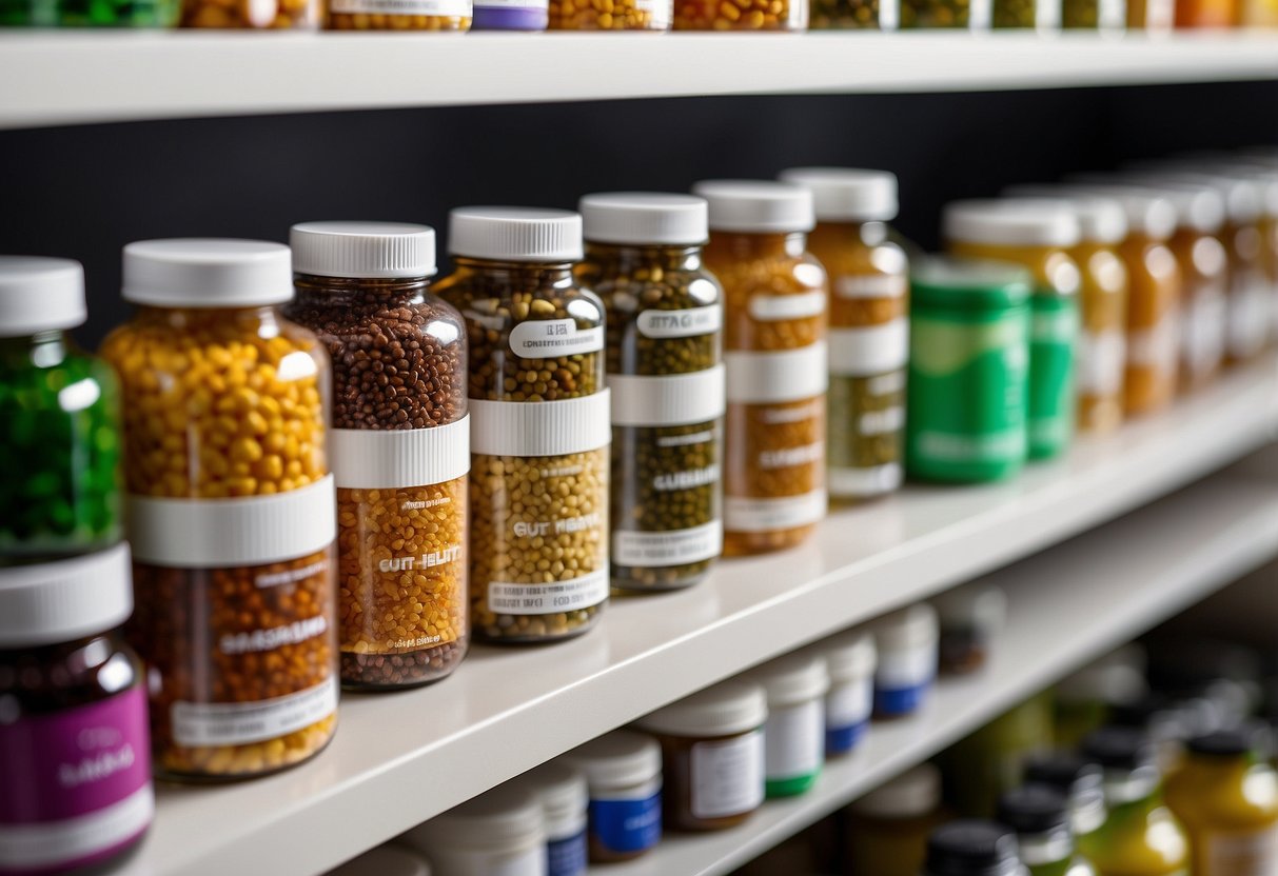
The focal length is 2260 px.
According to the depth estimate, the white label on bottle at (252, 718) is 66 cm from the camera.
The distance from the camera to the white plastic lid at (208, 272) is 64 cm.
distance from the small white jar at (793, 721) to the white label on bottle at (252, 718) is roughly 28 cm
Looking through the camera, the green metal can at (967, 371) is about 96 cm away.
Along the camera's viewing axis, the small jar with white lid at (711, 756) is 84 cm out.
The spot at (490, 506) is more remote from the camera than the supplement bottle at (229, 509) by 11 cm.
